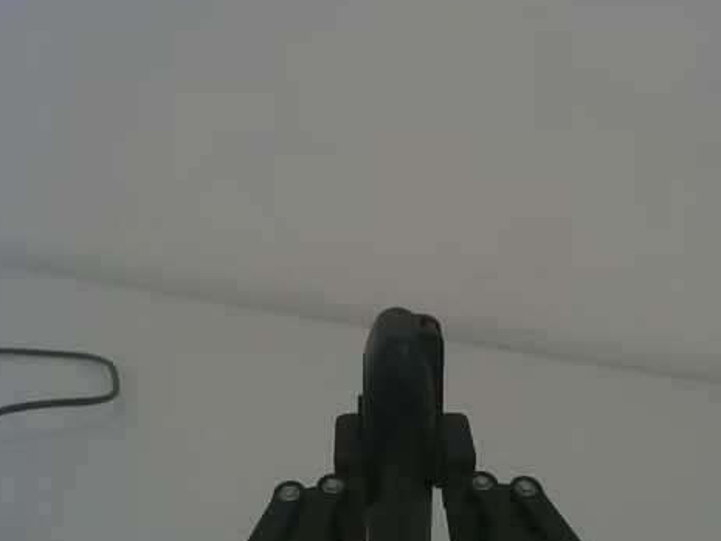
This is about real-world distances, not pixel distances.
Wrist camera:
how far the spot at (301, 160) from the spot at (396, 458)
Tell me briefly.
Looks like 18.2 inches.
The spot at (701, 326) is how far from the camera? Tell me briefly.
I'd estimate 20.4 inches.
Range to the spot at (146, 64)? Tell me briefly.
23.5 inches from the camera.
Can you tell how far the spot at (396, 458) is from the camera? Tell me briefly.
Roughly 5.9 inches from the viewpoint.
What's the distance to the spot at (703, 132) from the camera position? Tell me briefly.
It's roughly 18.3 inches from the lens.
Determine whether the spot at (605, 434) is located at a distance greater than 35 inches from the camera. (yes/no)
no
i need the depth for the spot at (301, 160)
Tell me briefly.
I'd say 23.0 inches.
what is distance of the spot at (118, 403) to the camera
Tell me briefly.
Its depth is about 18.4 inches.
